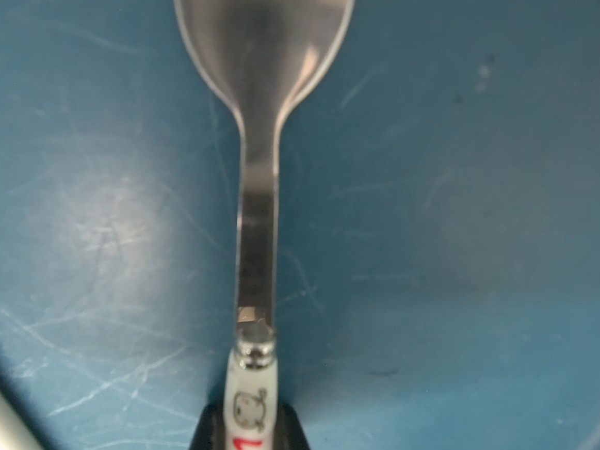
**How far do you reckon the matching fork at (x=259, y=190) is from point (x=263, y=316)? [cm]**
2.5

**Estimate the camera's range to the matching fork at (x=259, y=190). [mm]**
59

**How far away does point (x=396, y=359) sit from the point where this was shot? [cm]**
8.8

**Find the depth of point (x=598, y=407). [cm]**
10.6

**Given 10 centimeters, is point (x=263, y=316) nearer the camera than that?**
Yep

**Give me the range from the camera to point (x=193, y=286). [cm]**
7.0

